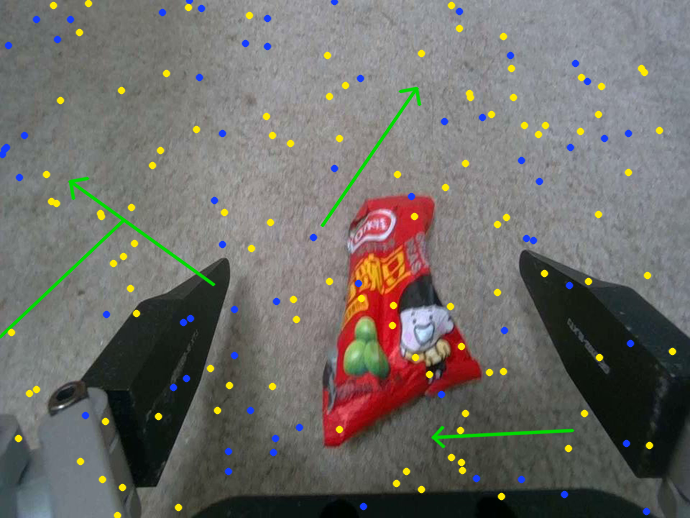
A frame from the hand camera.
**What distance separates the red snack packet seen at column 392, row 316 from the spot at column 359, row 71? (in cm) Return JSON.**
{"value_cm": 12.2}

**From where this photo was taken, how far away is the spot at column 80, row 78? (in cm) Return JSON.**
{"value_cm": 19.1}

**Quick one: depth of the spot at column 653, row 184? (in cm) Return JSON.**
{"value_cm": 16.8}

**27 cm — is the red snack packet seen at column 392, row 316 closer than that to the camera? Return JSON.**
{"value": true}

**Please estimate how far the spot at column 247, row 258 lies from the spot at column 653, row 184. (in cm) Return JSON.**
{"value_cm": 19.3}

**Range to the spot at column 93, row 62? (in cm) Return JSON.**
{"value_cm": 19.6}

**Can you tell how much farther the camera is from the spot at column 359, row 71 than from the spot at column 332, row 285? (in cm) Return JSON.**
{"value_cm": 5.4}

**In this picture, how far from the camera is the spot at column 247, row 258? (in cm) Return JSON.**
{"value_cm": 14.7}

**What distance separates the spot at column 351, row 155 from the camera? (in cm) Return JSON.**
{"value_cm": 17.1}

